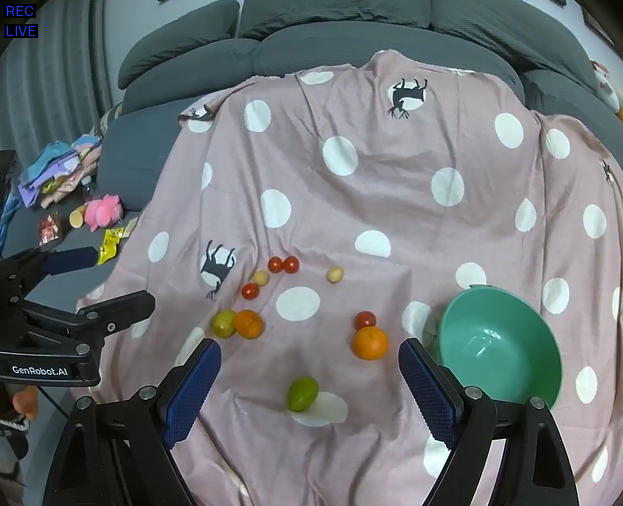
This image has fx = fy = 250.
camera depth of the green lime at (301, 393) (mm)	246
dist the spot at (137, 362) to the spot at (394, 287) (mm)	423
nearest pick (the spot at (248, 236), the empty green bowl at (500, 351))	empty green bowl at (500, 351)
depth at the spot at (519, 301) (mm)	271
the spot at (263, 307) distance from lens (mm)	387
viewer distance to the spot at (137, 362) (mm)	290
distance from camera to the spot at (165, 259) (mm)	452
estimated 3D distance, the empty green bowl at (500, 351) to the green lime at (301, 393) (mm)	304
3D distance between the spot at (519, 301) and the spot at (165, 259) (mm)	632
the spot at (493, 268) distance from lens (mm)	403
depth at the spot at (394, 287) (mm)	385
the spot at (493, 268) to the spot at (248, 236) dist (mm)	478
